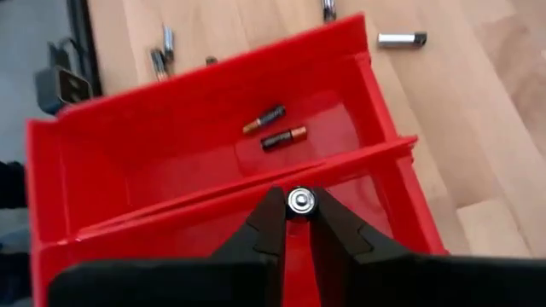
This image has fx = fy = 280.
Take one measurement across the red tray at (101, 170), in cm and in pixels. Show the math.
Physical span ≈ 29.6 cm
Edges: (28, 182), (397, 134)
Span in pixels = √((397 - 28)² + (182 - 134)²) = 372 px
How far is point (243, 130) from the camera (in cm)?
29.6
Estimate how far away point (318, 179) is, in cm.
21.0
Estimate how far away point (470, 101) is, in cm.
28.2
